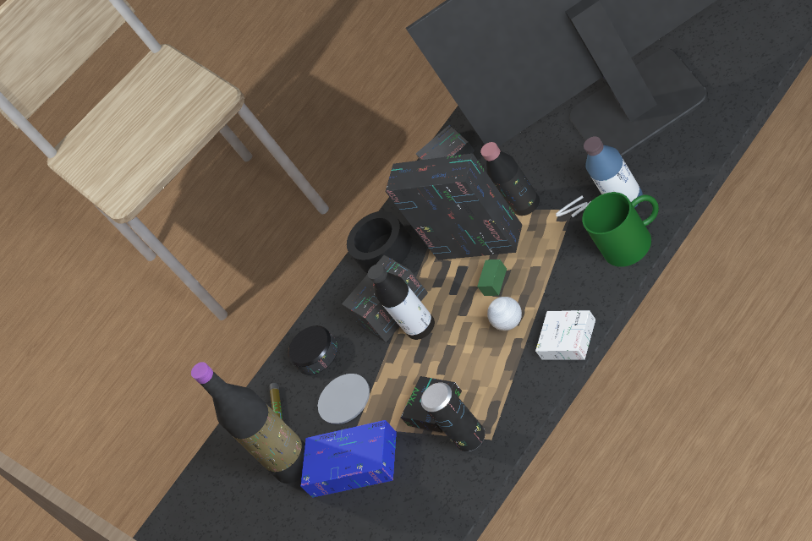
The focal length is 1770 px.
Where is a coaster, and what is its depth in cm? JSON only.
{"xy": [343, 399], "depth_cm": 301.8}
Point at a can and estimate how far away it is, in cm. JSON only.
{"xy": [312, 350], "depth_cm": 307.6}
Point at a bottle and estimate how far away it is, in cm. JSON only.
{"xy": [610, 170], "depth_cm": 289.8}
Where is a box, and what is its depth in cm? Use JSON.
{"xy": [565, 335], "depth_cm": 284.3}
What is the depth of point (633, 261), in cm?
289.8
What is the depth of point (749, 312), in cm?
378.7
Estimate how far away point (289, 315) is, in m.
4.432
